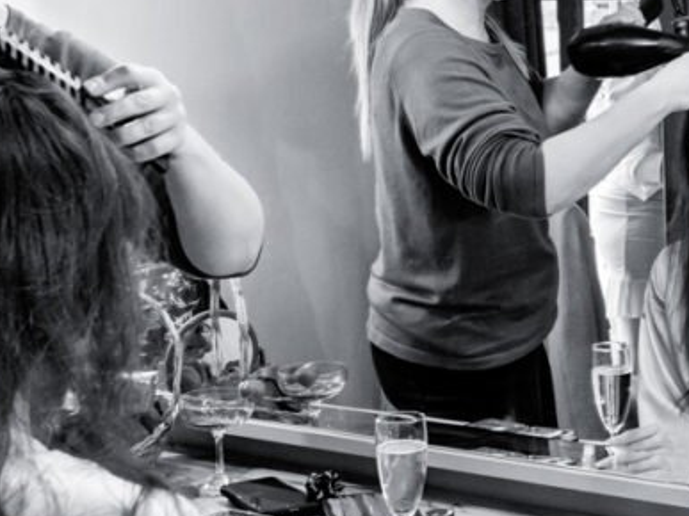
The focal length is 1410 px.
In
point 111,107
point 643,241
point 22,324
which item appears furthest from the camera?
point 643,241

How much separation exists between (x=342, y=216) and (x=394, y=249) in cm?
12

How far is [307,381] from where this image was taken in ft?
7.26

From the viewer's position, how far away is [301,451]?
7.36 ft

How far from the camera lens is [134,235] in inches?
46.9

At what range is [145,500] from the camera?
3.71 ft

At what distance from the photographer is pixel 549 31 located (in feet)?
6.16

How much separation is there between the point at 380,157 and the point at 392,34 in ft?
0.60

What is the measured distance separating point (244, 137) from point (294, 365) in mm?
378

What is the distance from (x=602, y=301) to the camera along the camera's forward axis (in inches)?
74.6

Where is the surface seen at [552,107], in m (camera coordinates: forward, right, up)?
(1.90, 0.28, 0.20)

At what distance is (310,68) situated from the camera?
2153mm

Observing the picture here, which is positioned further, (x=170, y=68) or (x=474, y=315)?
(x=170, y=68)

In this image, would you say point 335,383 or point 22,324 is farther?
point 335,383

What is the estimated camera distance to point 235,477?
7.21 ft

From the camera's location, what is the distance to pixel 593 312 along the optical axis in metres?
1.90

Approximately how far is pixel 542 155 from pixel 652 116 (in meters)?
0.16

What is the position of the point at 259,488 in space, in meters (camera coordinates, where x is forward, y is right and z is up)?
(2.04, -0.12, -0.33)

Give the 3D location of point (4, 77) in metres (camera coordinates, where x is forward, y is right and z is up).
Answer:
(1.14, -0.28, 0.15)

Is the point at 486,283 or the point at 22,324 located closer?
the point at 22,324

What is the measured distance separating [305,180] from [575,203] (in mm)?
485

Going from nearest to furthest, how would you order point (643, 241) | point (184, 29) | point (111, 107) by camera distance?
1. point (111, 107)
2. point (643, 241)
3. point (184, 29)

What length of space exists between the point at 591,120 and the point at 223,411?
2.33ft
